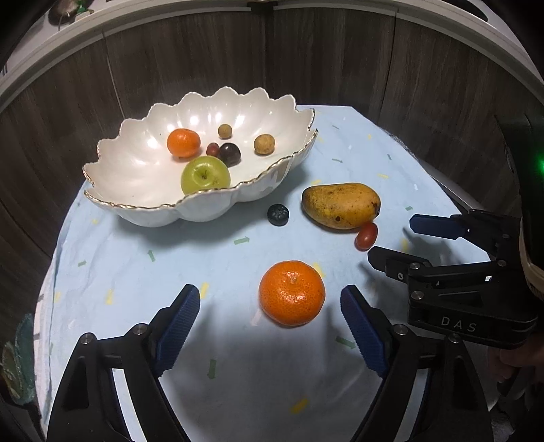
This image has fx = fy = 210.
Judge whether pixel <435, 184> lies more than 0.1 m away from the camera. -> yes
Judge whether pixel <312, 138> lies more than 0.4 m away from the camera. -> no
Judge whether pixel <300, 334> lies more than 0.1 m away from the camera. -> yes
